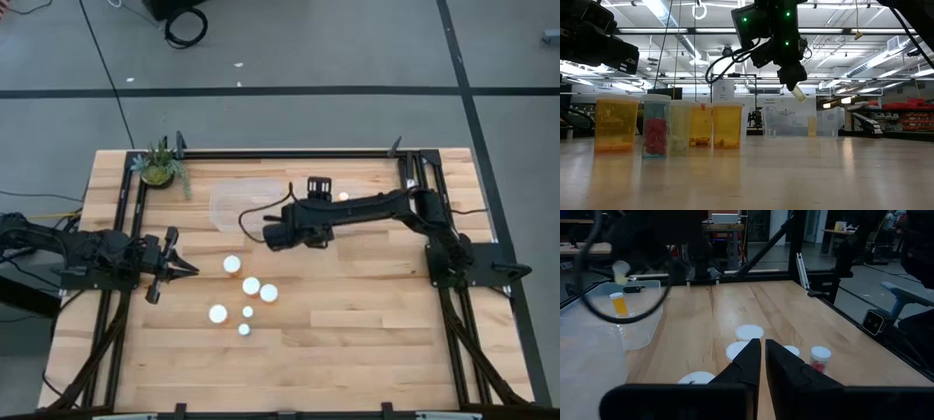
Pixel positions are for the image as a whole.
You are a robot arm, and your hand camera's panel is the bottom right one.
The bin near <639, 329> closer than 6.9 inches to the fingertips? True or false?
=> False
